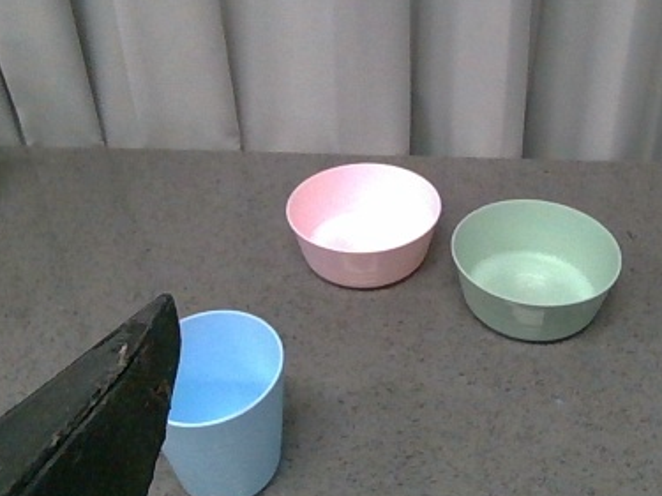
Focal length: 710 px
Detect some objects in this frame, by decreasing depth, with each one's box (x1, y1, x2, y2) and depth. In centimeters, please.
- pink bowl: [286, 162, 441, 288]; 59.9 cm
- green bowl: [452, 199, 621, 342]; 54.6 cm

